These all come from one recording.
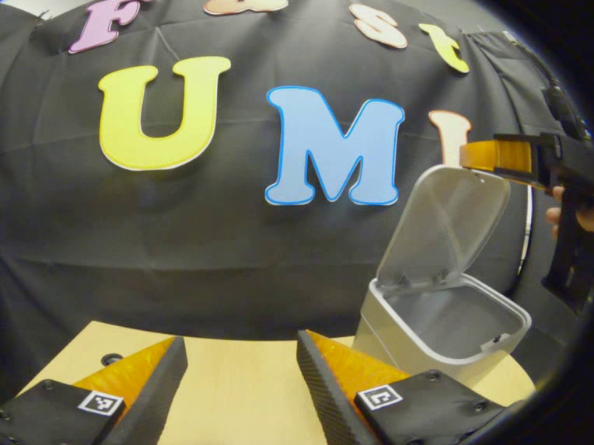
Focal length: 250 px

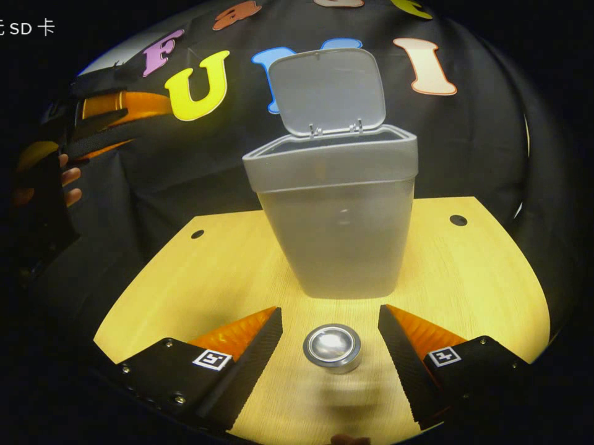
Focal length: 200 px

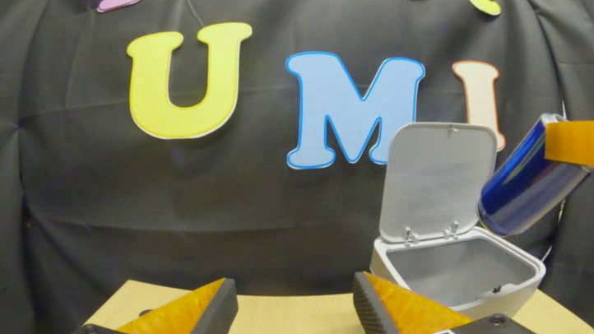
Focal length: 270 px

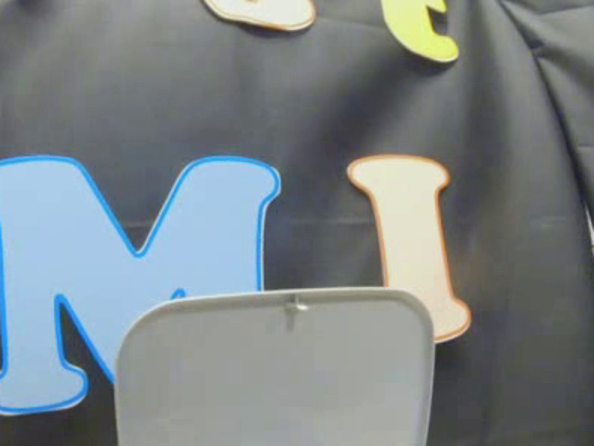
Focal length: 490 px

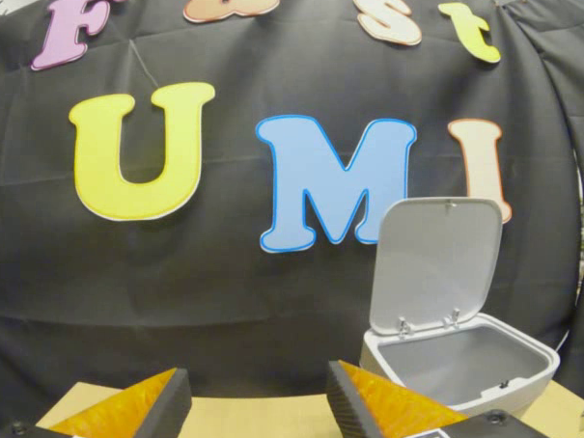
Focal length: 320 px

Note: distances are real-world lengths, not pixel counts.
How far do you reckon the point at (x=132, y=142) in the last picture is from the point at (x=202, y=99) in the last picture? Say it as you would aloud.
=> Twenty centimetres
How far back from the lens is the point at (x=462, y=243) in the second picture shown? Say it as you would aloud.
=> Thirty-three centimetres
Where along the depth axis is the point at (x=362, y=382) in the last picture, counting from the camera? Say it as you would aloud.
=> Eleven centimetres
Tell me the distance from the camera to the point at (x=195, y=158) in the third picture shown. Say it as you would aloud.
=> Sixty-five centimetres
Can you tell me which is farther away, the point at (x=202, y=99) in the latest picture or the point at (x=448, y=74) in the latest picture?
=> The point at (x=448, y=74) in the latest picture
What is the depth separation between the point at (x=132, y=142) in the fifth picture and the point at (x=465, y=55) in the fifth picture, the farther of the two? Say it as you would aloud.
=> Fourteen centimetres
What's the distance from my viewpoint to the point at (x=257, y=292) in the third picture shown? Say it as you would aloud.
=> Sixty-nine centimetres
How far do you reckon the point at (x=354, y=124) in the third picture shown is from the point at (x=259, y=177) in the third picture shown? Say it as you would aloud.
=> Twenty-nine centimetres
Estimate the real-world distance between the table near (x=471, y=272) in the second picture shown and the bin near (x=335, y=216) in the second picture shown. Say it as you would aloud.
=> Thirty-two centimetres
